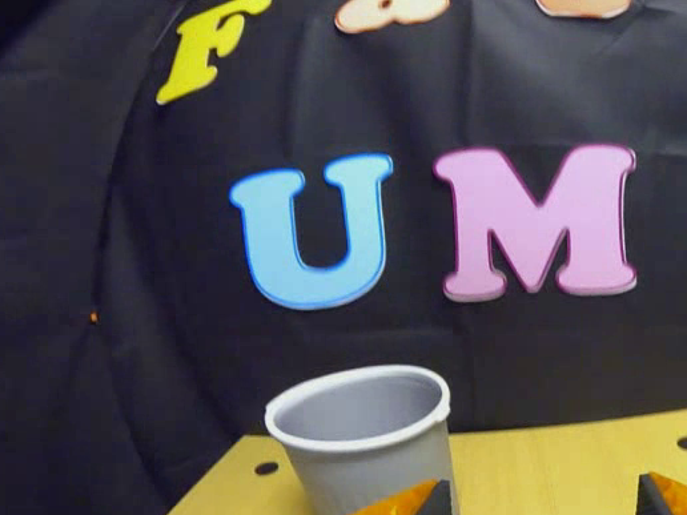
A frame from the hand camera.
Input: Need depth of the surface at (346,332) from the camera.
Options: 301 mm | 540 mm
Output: 540 mm
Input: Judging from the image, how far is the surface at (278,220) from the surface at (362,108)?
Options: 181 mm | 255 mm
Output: 181 mm
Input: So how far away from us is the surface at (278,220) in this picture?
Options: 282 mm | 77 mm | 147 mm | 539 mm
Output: 539 mm
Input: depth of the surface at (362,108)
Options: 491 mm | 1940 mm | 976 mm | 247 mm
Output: 491 mm
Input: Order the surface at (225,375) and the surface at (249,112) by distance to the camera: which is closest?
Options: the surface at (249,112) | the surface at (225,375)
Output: the surface at (249,112)
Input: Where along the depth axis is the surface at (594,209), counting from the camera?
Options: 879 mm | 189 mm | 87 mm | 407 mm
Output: 407 mm
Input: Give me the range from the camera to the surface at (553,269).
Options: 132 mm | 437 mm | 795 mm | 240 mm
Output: 437 mm
